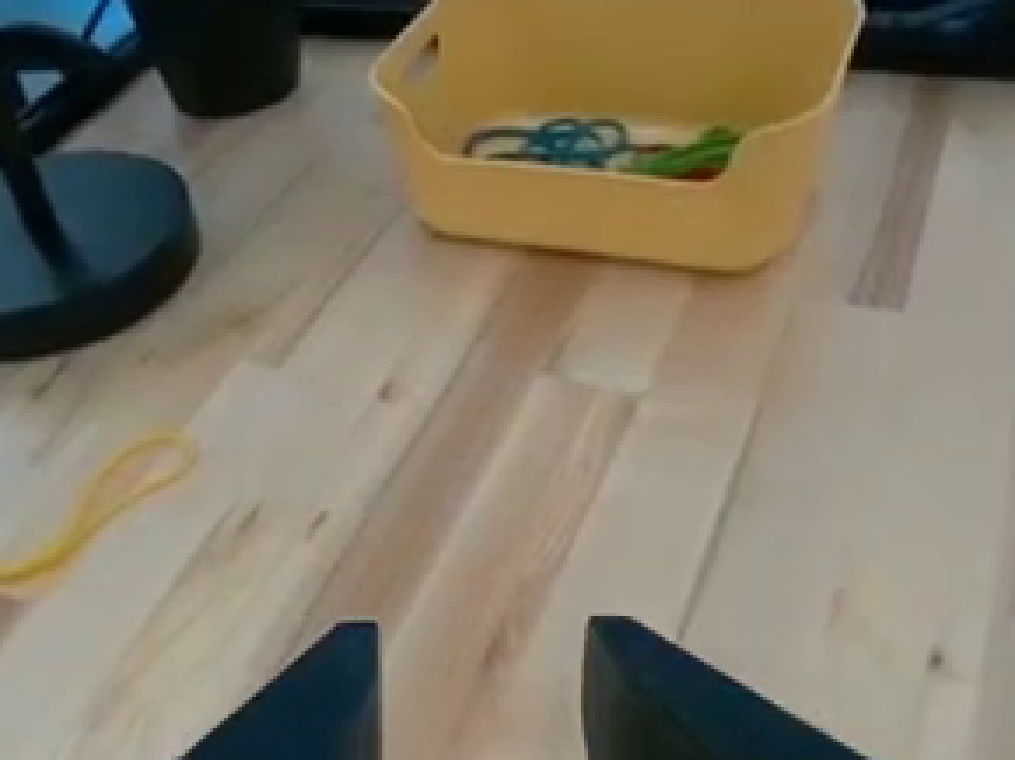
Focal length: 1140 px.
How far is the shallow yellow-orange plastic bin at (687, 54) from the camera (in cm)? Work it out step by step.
Physical size ≈ 21.0 cm
Opposite edges: (377, 91), (827, 132)
Size in the image = sqrt((827 - 377)^2 + (132 - 91)^2) = 452 px
Depth = focal length * physical size / size in the image = 1140 * 21.0 / 452 = 53.0 cm
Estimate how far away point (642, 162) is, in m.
0.569
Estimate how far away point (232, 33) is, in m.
0.652
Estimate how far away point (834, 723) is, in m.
0.340
